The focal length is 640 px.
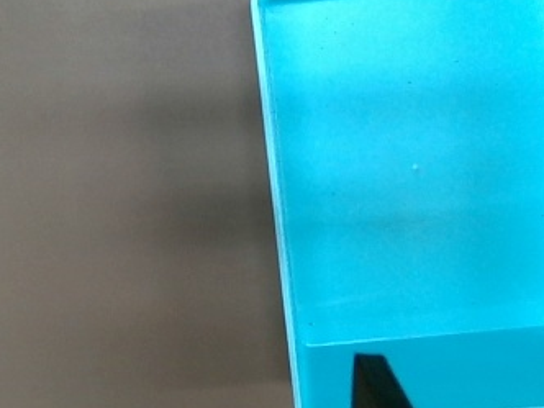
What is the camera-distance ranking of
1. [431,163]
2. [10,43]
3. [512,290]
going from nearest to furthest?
[10,43], [431,163], [512,290]

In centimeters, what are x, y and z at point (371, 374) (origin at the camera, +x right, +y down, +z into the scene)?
(2.1, 3.6, 14.1)

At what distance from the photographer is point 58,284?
54.2 cm

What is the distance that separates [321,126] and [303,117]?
0.017 meters

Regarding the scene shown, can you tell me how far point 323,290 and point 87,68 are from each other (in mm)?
269

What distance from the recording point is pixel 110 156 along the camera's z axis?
1.678ft

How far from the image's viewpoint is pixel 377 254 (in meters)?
0.545

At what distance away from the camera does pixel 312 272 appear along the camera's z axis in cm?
54.7

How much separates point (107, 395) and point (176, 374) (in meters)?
0.066

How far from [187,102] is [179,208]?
0.090 m

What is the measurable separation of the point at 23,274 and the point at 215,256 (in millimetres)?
167

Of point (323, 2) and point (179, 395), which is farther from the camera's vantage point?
point (179, 395)

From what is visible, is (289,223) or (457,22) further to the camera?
(289,223)

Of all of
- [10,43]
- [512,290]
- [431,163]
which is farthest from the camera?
[512,290]

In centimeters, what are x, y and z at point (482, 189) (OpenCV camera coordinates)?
(17.0, -1.3, 53.2)

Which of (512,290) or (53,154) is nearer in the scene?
(53,154)

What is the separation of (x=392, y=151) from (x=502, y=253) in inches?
5.01

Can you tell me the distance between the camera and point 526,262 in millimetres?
552

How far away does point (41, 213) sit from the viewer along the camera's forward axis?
1.716 ft

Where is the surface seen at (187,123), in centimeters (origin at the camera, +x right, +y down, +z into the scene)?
(-6.9, -6.5, 50.7)

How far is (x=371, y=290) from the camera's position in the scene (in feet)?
1.816

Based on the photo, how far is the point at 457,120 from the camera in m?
0.515

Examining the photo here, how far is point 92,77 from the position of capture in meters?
0.492
